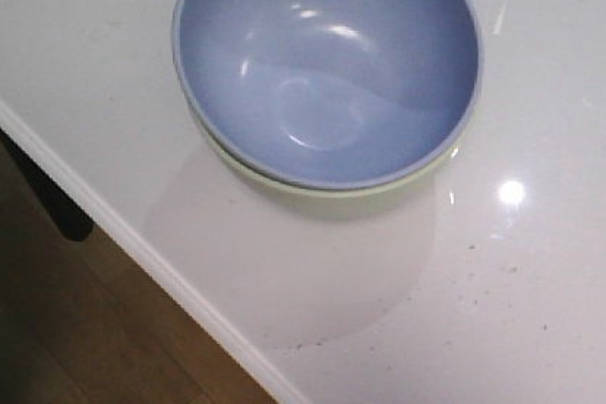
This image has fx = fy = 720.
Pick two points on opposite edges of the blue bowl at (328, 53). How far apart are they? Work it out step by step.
Real span ≈ 13.2 cm
Edges: (176, 63), (480, 63)
Apparent span = 480 − 176 = 304 px
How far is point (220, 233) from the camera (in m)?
0.35
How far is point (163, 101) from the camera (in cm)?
38.6
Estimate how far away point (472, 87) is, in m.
0.32
